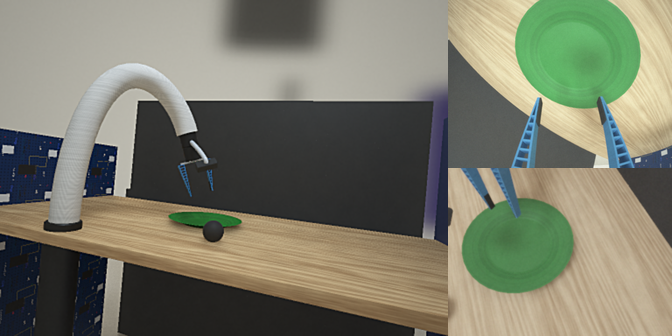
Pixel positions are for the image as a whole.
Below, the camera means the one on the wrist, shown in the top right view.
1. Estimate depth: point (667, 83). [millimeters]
155 millimeters
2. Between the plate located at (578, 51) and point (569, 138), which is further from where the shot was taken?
point (569, 138)
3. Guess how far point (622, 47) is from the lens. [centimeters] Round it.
15 centimeters
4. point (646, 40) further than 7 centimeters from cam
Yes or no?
yes
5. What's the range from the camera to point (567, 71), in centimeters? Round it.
23 centimeters
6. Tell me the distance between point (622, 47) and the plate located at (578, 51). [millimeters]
82 millimeters
